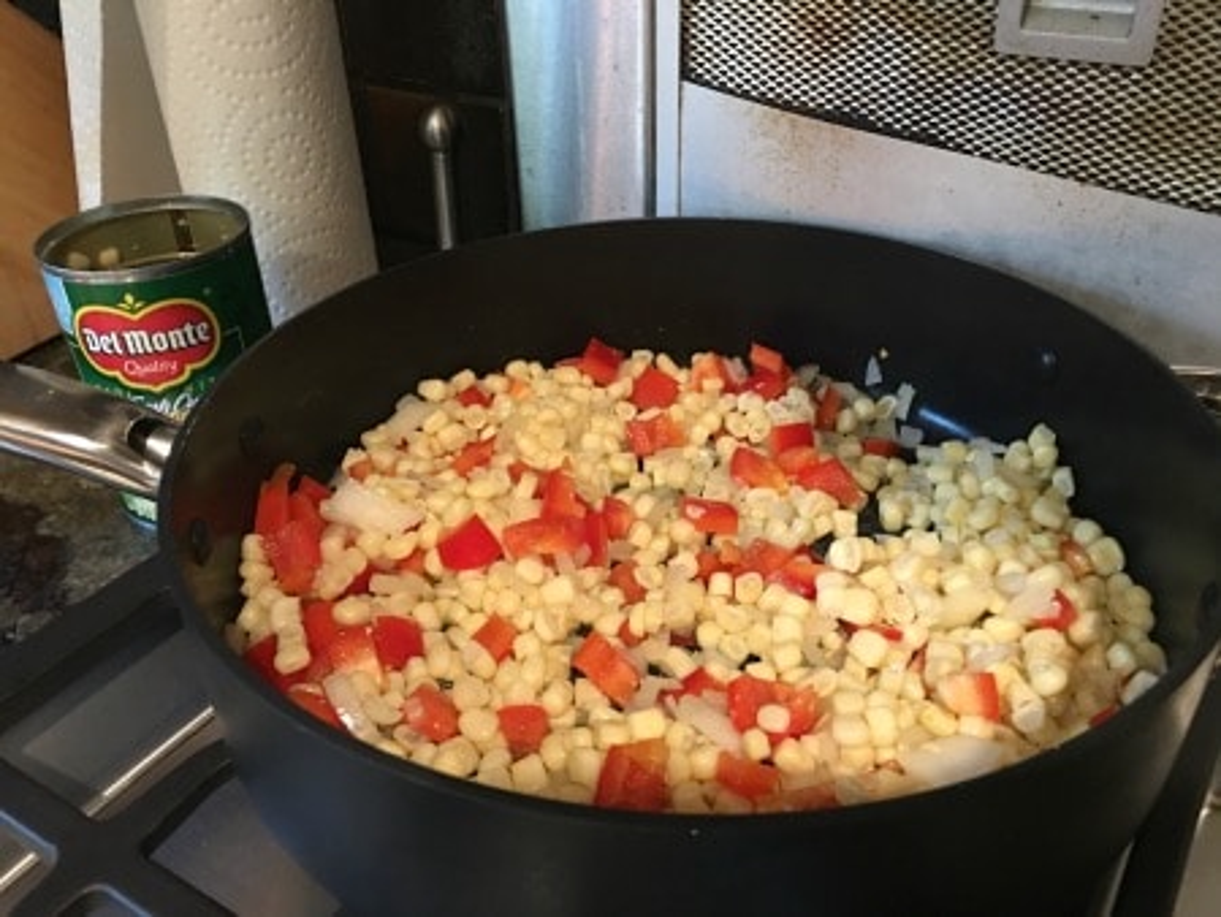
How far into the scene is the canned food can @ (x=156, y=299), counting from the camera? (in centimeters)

62.7 cm

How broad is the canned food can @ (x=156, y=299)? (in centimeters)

6.8 cm

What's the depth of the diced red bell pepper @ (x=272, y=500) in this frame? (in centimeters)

62.1 cm

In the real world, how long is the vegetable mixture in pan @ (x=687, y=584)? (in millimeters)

274 mm

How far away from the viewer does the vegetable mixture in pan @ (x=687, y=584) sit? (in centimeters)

61.0 cm

